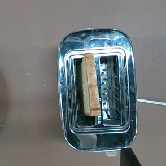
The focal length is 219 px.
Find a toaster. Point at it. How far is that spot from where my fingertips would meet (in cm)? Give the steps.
Where the fingertips would meet: at (56, 152), depth ≈ 16.4 cm
Toaster: at (98, 41), depth ≈ 42.9 cm
Ahead = object depth - fingertip depth = 42.9 - 16.4 = 26.5 cm
Right of the fingertips ≈ 6.5 cm
Down from the fingertips ≈ -12.2 cm
Straight-line distance = √(ahead² + right² + down²) = √(26.5² + 6.5² + (-12.2)²) = 29.9 cm
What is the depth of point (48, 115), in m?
0.625
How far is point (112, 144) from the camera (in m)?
0.434
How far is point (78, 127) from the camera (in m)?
0.442
